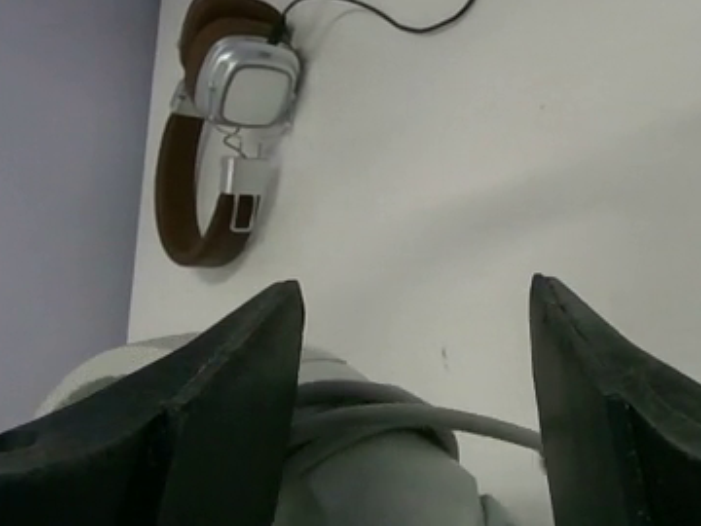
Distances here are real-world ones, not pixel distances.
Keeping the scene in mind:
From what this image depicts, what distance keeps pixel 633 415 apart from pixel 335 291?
0.40 meters

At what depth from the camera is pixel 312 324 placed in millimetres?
497

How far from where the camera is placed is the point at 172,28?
77.2 centimetres

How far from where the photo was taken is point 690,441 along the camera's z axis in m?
0.07

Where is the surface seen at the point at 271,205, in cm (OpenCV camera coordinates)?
(-5.5, -4.2, 56.0)

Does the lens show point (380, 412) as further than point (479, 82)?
No

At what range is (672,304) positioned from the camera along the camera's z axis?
0.956ft

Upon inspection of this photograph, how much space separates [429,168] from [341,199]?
83mm

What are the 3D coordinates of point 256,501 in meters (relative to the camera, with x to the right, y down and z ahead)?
(-0.013, 0.034, 0.114)

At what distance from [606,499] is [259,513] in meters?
0.06

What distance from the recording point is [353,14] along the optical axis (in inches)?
20.01

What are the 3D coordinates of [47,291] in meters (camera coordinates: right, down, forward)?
(-0.287, 0.025, 0.775)

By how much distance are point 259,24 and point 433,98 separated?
0.541 ft

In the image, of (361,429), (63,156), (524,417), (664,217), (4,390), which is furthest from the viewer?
(63,156)

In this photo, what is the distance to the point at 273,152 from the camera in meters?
0.56

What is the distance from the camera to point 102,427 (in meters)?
0.09

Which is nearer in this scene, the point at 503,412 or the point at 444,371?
the point at 503,412

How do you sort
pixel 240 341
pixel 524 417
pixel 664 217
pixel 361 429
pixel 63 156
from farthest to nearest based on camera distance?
pixel 63 156, pixel 524 417, pixel 664 217, pixel 361 429, pixel 240 341

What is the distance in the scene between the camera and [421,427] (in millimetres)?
173

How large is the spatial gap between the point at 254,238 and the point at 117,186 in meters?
0.32

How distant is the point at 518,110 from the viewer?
373mm

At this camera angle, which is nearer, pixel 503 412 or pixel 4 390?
pixel 503 412

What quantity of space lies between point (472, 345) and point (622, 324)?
0.09 meters
